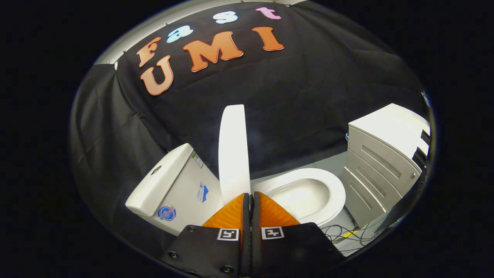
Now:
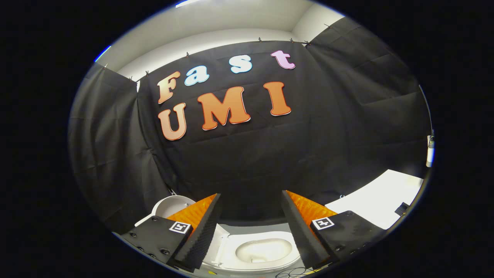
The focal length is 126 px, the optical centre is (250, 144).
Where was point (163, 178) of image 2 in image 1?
[156, 141]
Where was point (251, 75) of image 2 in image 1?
[237, 23]
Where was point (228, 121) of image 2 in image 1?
[219, 58]
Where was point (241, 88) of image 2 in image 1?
[230, 32]
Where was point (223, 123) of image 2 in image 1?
[214, 61]
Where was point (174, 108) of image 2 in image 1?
[158, 63]
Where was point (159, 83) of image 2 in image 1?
[138, 52]
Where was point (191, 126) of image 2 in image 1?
[179, 73]
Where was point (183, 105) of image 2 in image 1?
[168, 57]
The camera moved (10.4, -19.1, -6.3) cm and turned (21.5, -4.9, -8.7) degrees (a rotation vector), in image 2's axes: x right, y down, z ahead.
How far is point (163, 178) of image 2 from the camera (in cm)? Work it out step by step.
Same point in image 1: (156, 141)
Lens distortion: too large to triangulate
Depth ≈ 92.7 cm
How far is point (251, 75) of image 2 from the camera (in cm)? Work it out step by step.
Same point in image 1: (237, 23)
Lens distortion: too large to triangulate
Depth ≈ 95.8 cm
